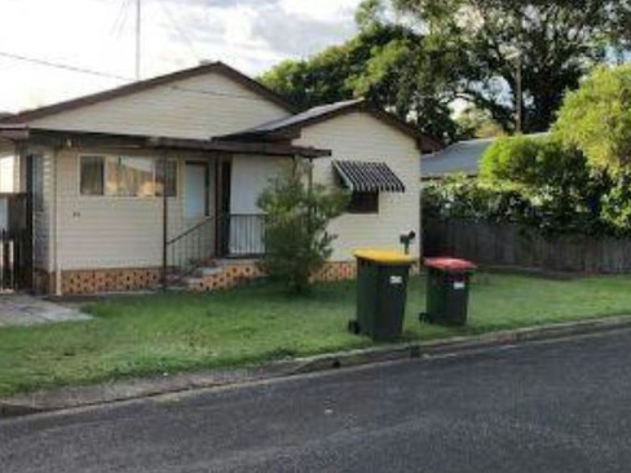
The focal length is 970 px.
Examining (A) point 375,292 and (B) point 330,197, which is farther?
(B) point 330,197

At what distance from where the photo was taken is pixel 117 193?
18642mm

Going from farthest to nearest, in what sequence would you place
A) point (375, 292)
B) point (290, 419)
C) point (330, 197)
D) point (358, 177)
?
point (358, 177), point (330, 197), point (375, 292), point (290, 419)

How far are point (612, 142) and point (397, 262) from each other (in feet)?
39.0

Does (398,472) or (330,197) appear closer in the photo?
(398,472)

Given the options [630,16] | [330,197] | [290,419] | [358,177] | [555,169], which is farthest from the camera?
[630,16]

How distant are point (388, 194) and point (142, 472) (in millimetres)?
16245

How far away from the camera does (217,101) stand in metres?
21.1

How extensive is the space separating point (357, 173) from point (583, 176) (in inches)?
266

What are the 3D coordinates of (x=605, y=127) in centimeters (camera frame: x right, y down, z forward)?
(688, -259, 2285)

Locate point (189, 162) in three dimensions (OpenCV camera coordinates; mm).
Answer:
(-2594, -1530, 19966)

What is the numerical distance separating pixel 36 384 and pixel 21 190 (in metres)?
10.4

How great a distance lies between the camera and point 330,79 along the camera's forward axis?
52838 millimetres

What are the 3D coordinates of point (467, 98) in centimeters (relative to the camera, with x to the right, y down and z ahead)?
(854, -774, 5428)

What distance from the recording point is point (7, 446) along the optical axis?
751 cm

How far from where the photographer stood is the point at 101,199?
18.4 m

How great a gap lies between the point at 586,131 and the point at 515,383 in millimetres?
14529

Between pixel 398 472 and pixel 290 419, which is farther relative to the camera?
pixel 290 419

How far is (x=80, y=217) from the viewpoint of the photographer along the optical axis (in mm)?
18104

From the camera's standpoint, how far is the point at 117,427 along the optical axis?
26.6 feet

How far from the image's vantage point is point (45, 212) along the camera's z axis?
58.8 ft

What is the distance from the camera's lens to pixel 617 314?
1584cm

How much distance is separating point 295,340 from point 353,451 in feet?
16.7
